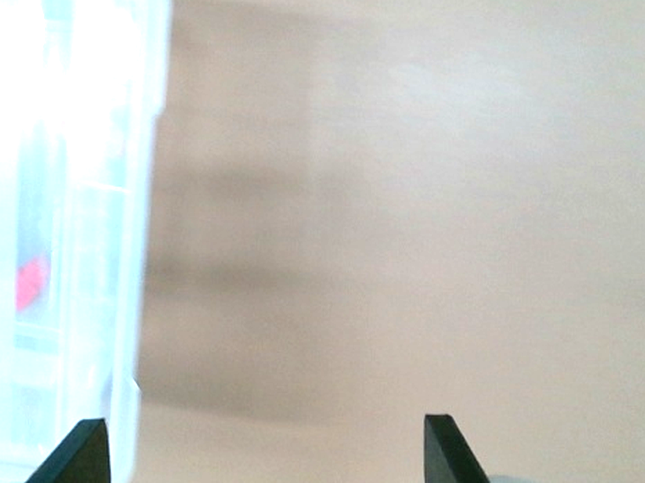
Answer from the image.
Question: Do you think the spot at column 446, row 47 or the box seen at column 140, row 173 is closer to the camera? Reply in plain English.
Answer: The box seen at column 140, row 173, by the look of it.

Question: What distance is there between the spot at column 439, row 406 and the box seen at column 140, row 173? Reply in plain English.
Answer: About 38.9 centimetres apart.

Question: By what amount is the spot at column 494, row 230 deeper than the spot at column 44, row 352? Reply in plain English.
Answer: The spot at column 494, row 230 is 13.7 centimetres farther back.

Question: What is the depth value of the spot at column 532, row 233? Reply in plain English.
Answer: Looks like 53.0 centimetres.

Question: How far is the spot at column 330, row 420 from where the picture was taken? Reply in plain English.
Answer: Its depth is about 56.9 centimetres.

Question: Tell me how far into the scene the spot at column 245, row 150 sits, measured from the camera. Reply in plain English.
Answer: I'd estimate 52.4 centimetres.

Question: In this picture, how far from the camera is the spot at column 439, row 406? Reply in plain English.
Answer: Looks like 56.3 centimetres.

